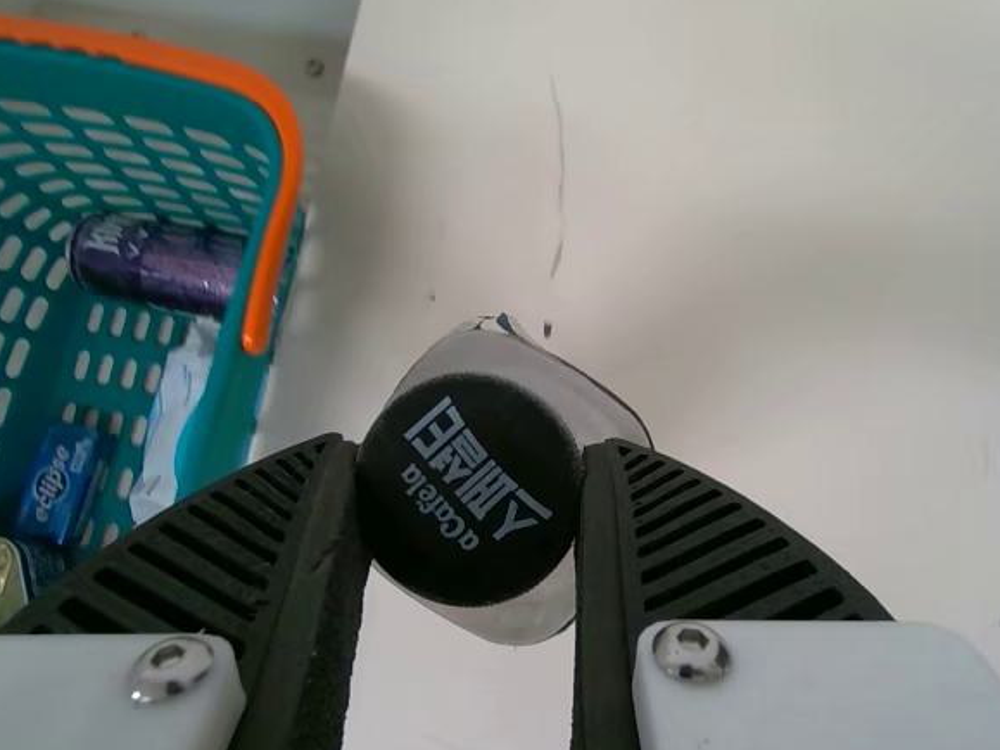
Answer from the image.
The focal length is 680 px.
[request] Compute the real length of the small blue box. (Unit: m)
[reply] 0.075 metres
